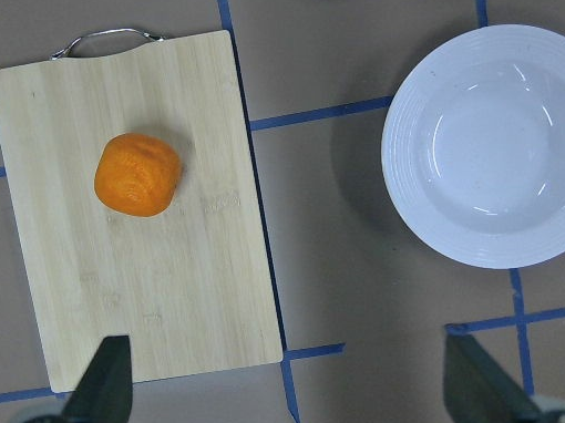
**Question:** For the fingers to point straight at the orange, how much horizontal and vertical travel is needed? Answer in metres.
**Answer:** left: 0.104, up: 0.019

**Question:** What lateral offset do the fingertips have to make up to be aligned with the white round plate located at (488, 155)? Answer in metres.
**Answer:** right: 0.223

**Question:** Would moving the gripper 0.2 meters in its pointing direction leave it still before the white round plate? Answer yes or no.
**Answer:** Yes

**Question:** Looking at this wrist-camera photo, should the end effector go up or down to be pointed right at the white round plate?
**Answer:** up

